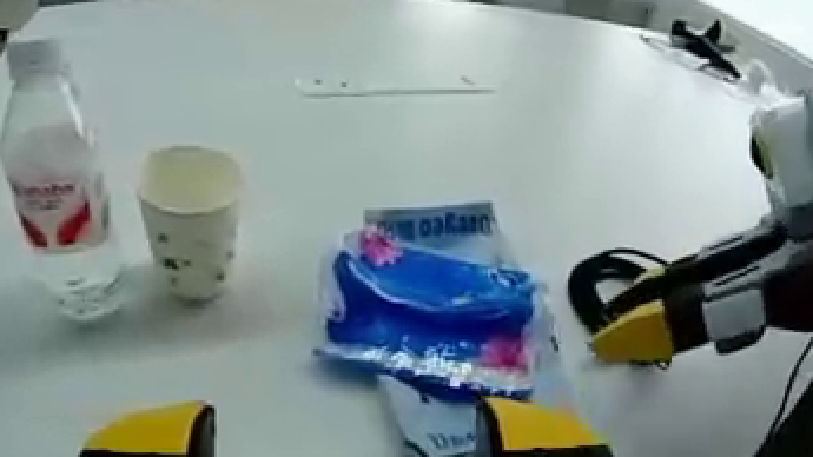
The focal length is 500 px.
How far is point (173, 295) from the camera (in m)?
0.307
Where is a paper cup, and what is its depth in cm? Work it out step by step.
Pixel: (194, 182)
Edges: (190, 147), (190, 300)
Apparent span = 300 - 147 = 153 px
True span: about 9.7 cm
Depth = focal length * true span / apparent span = 500 * 9.7 / 153 = 31.7 cm
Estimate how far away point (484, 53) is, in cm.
86.1
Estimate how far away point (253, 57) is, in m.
0.699
